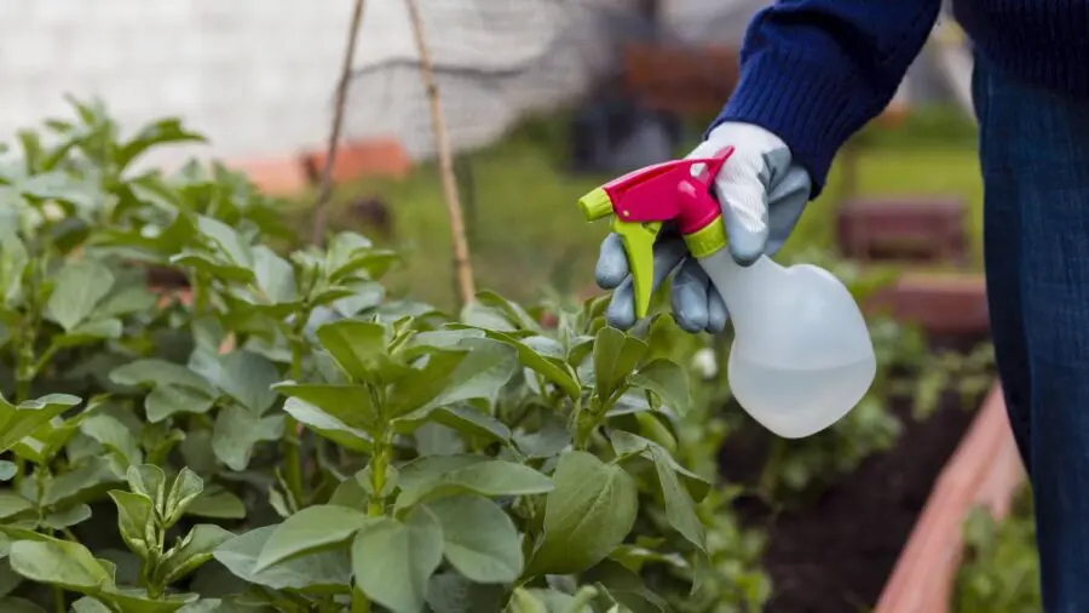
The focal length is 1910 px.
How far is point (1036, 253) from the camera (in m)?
1.336
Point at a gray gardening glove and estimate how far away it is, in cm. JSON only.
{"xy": [744, 217], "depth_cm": 119.3}
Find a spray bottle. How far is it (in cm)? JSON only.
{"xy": [760, 298], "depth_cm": 122.6}
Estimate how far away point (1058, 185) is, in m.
1.315
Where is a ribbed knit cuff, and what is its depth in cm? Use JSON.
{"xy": [801, 106], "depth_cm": 129.5}
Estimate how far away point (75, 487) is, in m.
1.133
